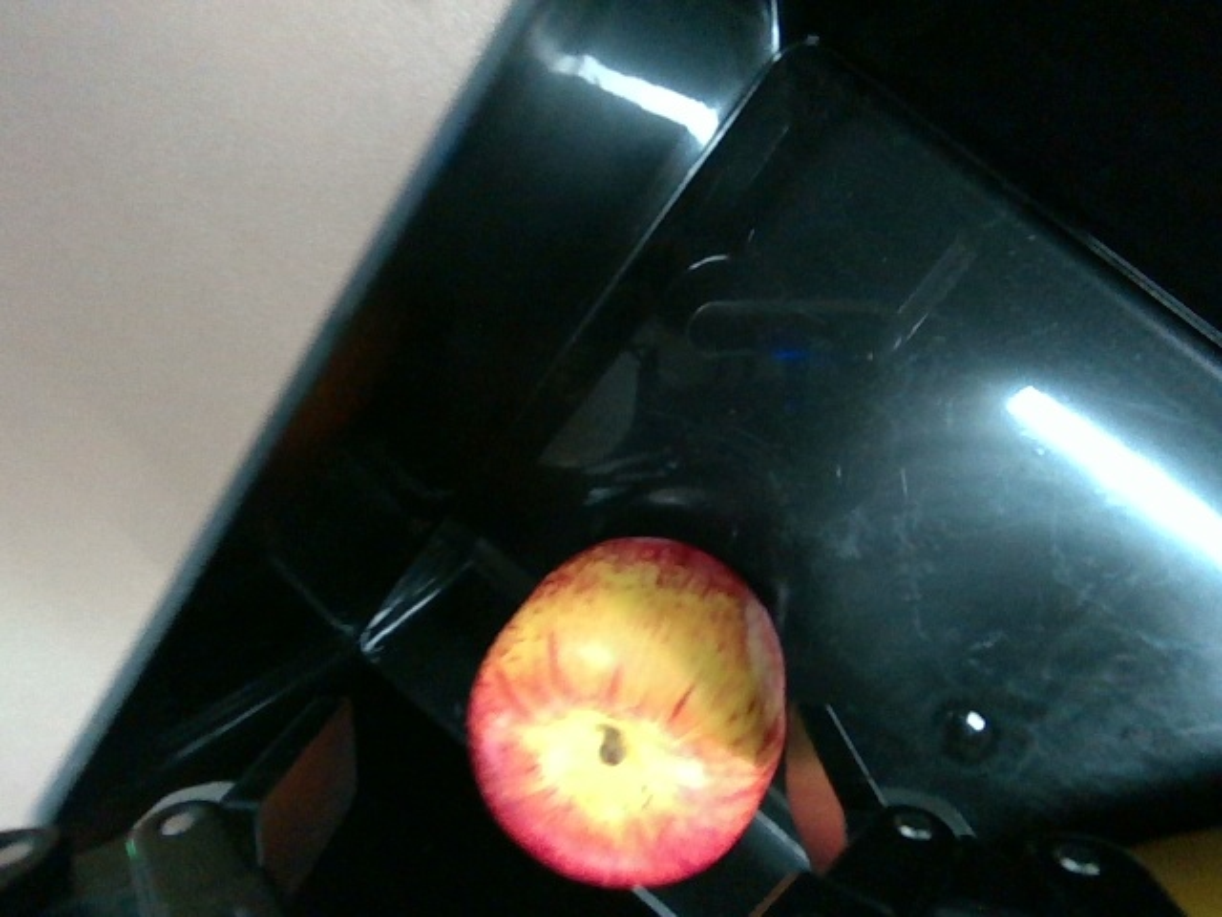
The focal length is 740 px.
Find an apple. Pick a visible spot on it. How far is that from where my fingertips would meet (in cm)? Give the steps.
Where the fingertips would meet: at (570, 746), depth ≈ 16.4 cm
Apple: at (625, 715), depth ≈ 14.1 cm
Ahead = object depth - fingertip depth = 14.1 - 16.4 = -2.3 cm
Right of the fingertips ≈ 1.2 cm
Down from the fingertips ≈ -1.5 cm
Straight-line distance = √(ahead² + right² + down²) = √((-2.3)² + 1.2² + (-1.5)²) = 3.0 cm
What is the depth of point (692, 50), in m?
0.169
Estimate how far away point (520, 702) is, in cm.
14.9
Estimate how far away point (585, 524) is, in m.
0.213
